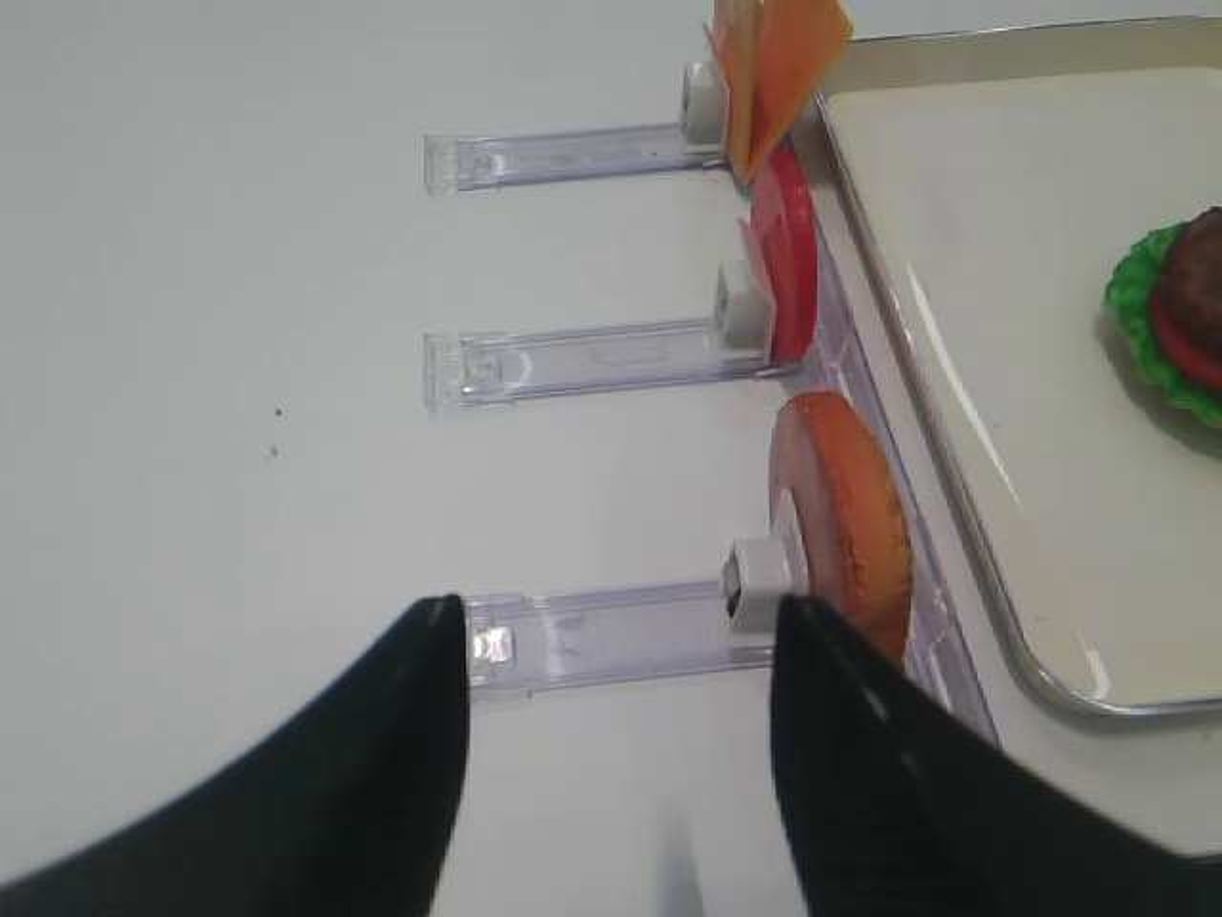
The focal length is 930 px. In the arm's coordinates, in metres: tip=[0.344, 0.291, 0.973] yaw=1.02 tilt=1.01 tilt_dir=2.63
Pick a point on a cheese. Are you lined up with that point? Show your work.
Cheese: pixel (774, 58)
Spot straight below the gripper: (654, 908)
Error right in the image ≈ 0.067 m
Error up in the image ≈ 0.328 m
Image right, in the arm's axes = (cos(yaw), sin(yaw)) = (cos(1.02), sin(1.02)) = (0.523, 0.852)
Image up, in the arm's axes = (-sin(yaw), cos(yaw)) = (-0.852, 0.523)
Move = error right * image right + error up * image up = 0.067 * (0.523, 0.852) + 0.328 * (-0.852, 0.523) = (-0.244, 0.229) m
Target = tip + move = (0.344, 0.291) + (-0.244, 0.229) = (0.100, 0.520) m
Distance to move = sqrt((-0.244)^2 + 0.229^2) = 0.335 m
Lined up (within 0.02 m)? 0.335 >= 0.02, so no
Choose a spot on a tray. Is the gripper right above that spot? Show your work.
Tray: pixel (1070, 516)
Spot straight below the gripper: (654, 908)
Error right in the image ≈ 0.161 m
Error up in the image ≈ 0.129 m
Image right, in the arm's axes = (cos(yaw), sin(yaw)) = (cos(1.02), sin(1.02)) = (0.523, 0.852)
Image up, in the arm's axes = (-sin(yaw), cos(yaw)) = (-0.852, 0.523)
Move = error right * image right + error up * image up = 0.161 * (0.523, 0.852) + 0.129 * (-0.852, 0.523) = (-0.026, 0.205) m
Target = tip + move = (0.344, 0.291) + (-0.026, 0.205) = (0.318, 0.496) m
Distance to move = sqrt((-0.026)^2 + 0.205^2) = 0.207 m
Lined up (within 0.02 m)? 0.207 >= 0.02, so no
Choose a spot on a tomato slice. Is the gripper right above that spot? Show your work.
Tomato slice: pixel (781, 279)
Spot straight below the gripper: (654, 908)
Error right in the image ≈ 0.058 m
Error up in the image ≈ 0.204 m
Image right, in the arm's axes = (cos(yaw), sin(yaw)) = (cos(1.02), sin(1.02)) = (0.523, 0.852)
Image up, in the arm's axes = (-sin(yaw), cos(yaw)) = (-0.852, 0.523)
Move = error right * image right + error up * image up = 0.058 * (0.523, 0.852) + 0.204 * (-0.852, 0.523) = (-0.143, 0.156) m
Target = tip + move = (0.344, 0.291) + (-0.143, 0.156) = (0.201, 0.447) m
Distance to move = sqrt((-0.143)^2 + 0.156^2) = 0.212 m
Lined up (within 0.02 m)? 0.212 >= 0.02, so no
